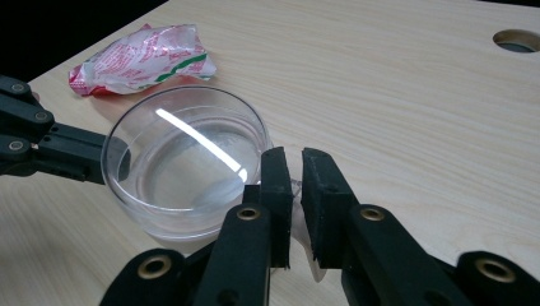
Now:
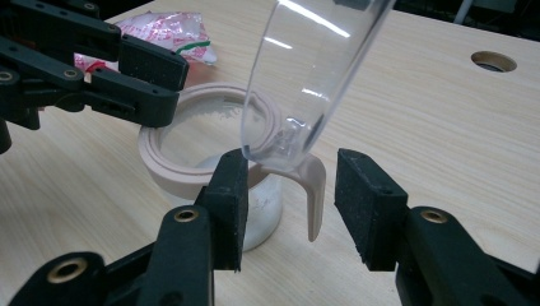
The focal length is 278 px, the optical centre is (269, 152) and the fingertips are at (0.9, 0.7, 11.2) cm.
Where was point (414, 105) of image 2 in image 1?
[430, 102]
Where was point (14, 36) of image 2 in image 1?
out of view
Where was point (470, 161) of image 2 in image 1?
[496, 163]
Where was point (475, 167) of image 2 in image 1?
[502, 170]
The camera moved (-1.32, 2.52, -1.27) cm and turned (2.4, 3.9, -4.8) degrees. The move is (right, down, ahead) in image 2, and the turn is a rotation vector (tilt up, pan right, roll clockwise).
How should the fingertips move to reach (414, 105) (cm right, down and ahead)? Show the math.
Same point in image 1: (430, 102)
Lens distortion: small
With the camera's turn undone = (430, 102) rotated by (-2.4, -3.9, 4.8) degrees = (408, 128)
Parallax in y = 128 - 105 = 23 px
Pixels from centre = 128 - 152 = -24 px
Depth = (focal length × move down - pixels from centre × move ahead) / parallax = (278 × 2.52 - (-24) × (-1.27)) / 23 = (700.56 - 30.48) / 23 = 670.08 / 23 = 29.1 cm
Right of the camera = (x - centre x) × depth / focal length = (414 - 269) × 29.1 / 278 = 15.2 cm
Down from the camera = (y - centre y) × depth / focal length = (105 - 152) × 29.1 / 278 = -4.9 cm
From the fingertips = (right, down, depth) - fingertips = (15.2, -4.9, 29.1) - (0.9, 0.7, 11.2) = (14.3, -5.6, 17.9) cm
Between the fingers? no
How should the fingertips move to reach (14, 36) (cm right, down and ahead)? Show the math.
Same point in image 1: out of view, so can't triangulate
Depth by eye ≈ 15.2 cm
Right of the camera = (x - centre x) × depth / focal length = (14 - 269) × 15.2 / 278 = -13.9 cm
Down from the camera = (y - centre y) × depth / focal length = (36 - 152) × 15.2 / 278 = -6.3 cm
From the fingertips = (right, down, depth) - fingertips = (-13.9, -6.3, 15.2) - (0.9, 0.7, 11.2) = (-14.8, -7.0, 4.0) cm
Between the fingers? no
